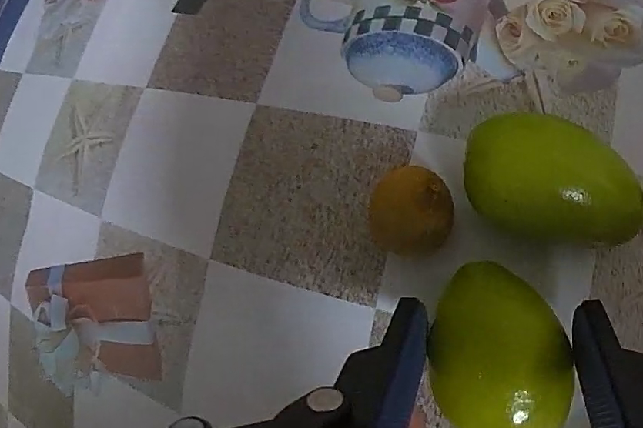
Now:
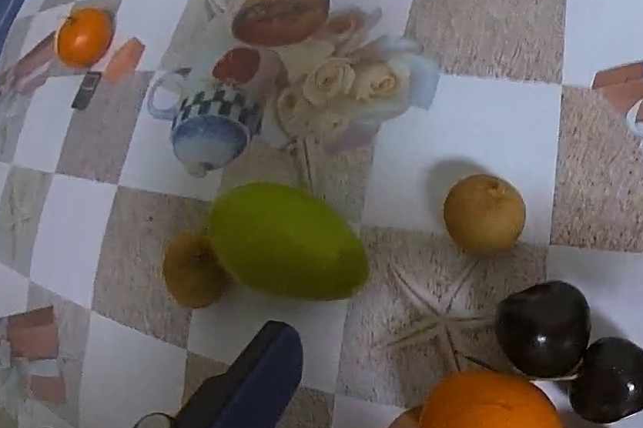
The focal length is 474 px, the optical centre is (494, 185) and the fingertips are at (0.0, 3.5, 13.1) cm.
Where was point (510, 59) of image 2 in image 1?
out of view
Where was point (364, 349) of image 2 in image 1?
[614, 299]
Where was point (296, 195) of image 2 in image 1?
[576, 129]
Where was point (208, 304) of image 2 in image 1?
[432, 250]
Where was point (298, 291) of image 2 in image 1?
[577, 233]
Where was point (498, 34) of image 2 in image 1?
out of view
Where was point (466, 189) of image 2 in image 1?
out of view
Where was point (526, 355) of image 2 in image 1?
out of view
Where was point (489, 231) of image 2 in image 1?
out of view
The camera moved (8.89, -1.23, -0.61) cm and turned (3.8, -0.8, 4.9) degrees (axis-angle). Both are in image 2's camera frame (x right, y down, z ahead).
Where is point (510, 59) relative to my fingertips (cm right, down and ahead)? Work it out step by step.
Match in image 1: out of view, so can't triangulate
Depth by eye ≈ 18.3 cm
Right of the camera ≈ 0.7 cm
Down from the camera ≈ -5.0 cm
From the fingertips = (right, down, depth) - fingertips = (0.7, -5.0, 18.3) - (0.0, 3.5, 13.1) = (0.7, -8.5, 5.2) cm
Between the fingers? no
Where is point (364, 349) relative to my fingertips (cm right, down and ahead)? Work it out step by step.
Match in image 1: (614, 299)
Lens distortion: large, but it has little effect on this depth
Corrected for the turn = (614, 299) rotated by (-3.8, 0.8, -4.9) degrees = (634, 322)
Parallax in x = 634 - 364 = 270 px
Pixels from centre = 634 - 494 = 140 px
Depth = (focal length × move right - pixels from centre × move ahead) / parallax = (474 × 8.89 - 140 × (-0.61)) / 270 = (4213.86 - (-85.4)) / 270 = 4299.26 / 270 = 15.9 cm
Right of the camera ≈ -4.7 cm
Down from the camera ≈ 5.9 cm
From the fingertips = (right, down, depth) - fingertips = (-4.7, 5.9, 15.9) - (0.0, 3.5, 13.1) = (-4.7, 2.4, 2.8) cm
Between the fingers? no
